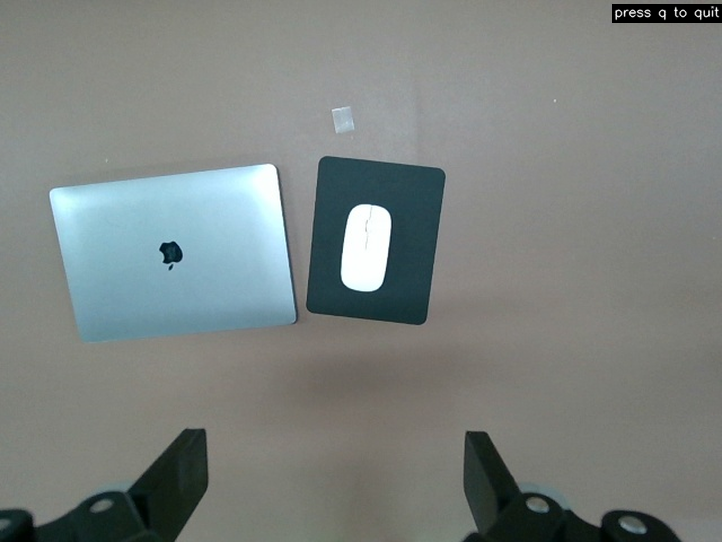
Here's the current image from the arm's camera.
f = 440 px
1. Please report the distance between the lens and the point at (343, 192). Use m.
0.561 m
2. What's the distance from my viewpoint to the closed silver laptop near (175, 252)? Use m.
0.571 m
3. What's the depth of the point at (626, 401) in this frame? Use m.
0.595 m
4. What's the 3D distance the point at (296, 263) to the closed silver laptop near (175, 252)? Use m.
0.158 m
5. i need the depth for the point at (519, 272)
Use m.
0.571 m
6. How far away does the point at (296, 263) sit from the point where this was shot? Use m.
0.580 m
